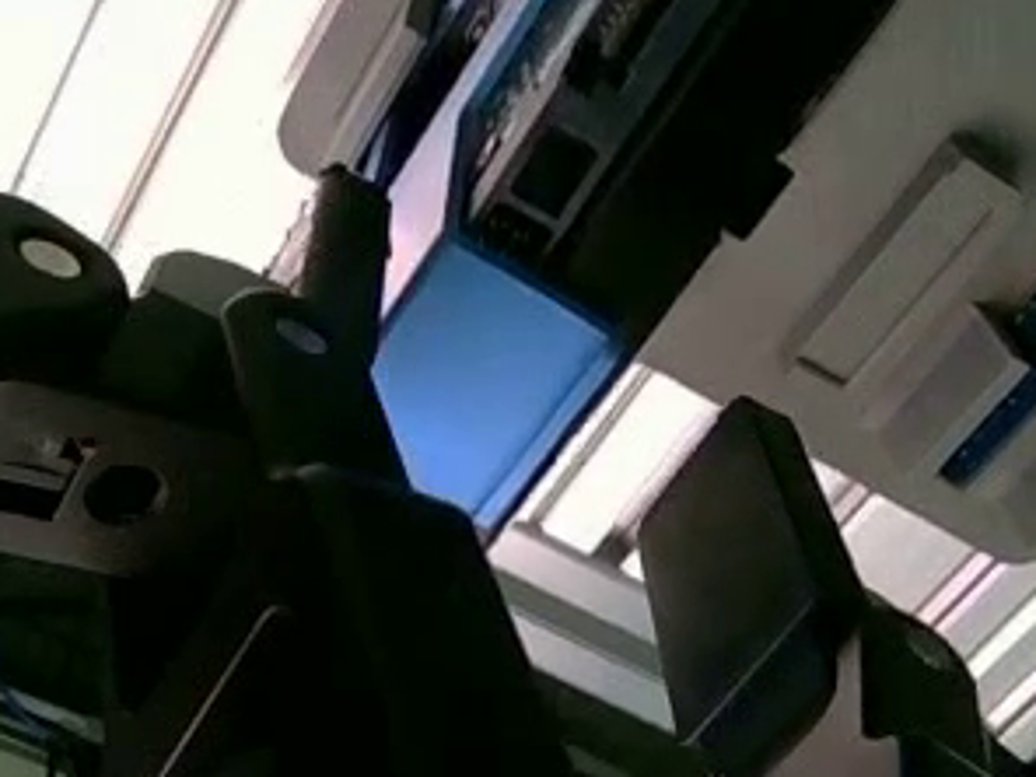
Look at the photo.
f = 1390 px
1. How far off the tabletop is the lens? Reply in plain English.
The camera is at 28.0 cm.
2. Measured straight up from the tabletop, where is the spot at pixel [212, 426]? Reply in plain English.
Its height is 19.0 cm.
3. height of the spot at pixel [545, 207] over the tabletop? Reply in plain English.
It's 15.4 cm up.
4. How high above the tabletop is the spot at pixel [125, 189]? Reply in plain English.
Its height is 0.0 cm.
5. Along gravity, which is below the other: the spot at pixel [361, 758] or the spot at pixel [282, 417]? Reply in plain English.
The spot at pixel [282, 417] is lower.
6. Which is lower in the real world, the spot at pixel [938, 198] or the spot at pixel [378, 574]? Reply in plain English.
It's the spot at pixel [938, 198].
